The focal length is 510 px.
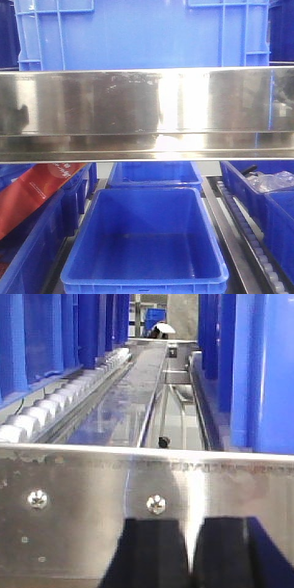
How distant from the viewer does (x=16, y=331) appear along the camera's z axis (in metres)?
0.424

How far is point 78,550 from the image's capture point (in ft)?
0.861

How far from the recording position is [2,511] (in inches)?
10.32

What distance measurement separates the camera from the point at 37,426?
0.416 m

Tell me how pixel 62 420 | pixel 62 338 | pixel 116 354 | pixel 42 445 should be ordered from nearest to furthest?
pixel 42 445 → pixel 62 420 → pixel 62 338 → pixel 116 354

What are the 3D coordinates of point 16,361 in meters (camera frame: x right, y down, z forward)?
(-0.107, -0.066, 0.429)

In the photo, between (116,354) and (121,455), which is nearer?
(121,455)

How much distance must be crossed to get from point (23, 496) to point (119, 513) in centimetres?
4.8

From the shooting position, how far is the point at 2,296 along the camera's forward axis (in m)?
0.388

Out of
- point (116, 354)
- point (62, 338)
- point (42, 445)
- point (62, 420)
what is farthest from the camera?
point (116, 354)

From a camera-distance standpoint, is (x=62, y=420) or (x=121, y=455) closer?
(x=121, y=455)

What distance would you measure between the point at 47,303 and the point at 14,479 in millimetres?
323

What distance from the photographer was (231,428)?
29.7 cm

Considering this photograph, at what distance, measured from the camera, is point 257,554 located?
0.317 feet

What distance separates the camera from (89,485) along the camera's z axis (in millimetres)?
258

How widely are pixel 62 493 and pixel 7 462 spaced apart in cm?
3.1

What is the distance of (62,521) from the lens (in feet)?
0.854

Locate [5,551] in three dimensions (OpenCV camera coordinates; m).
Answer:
(-0.069, 0.054, 0.264)

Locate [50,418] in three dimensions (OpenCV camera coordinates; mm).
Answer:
(-84, -20, 454)

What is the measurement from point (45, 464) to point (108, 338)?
642 millimetres

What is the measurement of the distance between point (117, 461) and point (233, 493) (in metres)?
0.061

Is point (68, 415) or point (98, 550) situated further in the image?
point (68, 415)

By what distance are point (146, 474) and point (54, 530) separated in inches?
2.07
